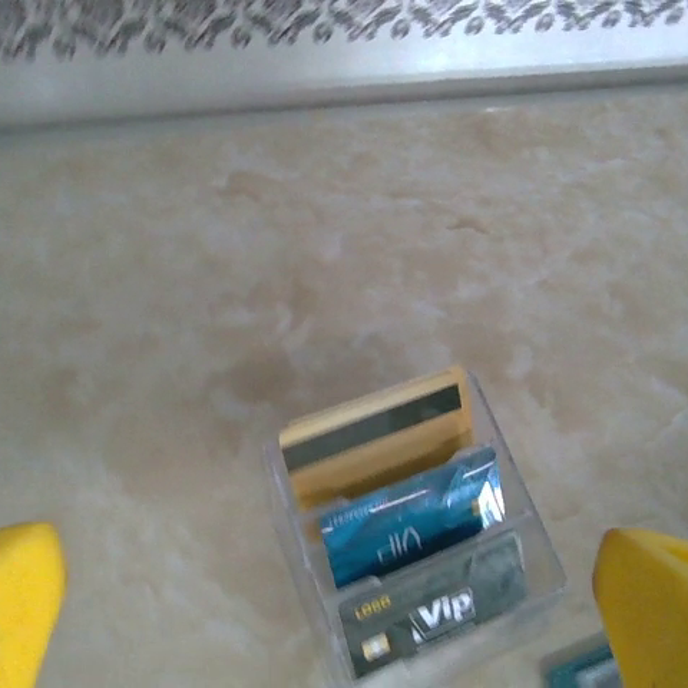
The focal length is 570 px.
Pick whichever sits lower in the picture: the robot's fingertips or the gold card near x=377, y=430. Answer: The robot's fingertips
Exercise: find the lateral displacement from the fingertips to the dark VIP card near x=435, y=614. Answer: Right 4.5 centimeters
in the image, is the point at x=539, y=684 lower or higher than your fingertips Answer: Lower
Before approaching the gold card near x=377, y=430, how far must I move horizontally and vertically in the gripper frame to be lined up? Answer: Right 2.1 centimeters, down 6.9 centimeters
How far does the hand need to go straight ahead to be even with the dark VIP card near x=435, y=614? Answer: 9.5 centimeters
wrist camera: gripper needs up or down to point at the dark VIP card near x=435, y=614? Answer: Down
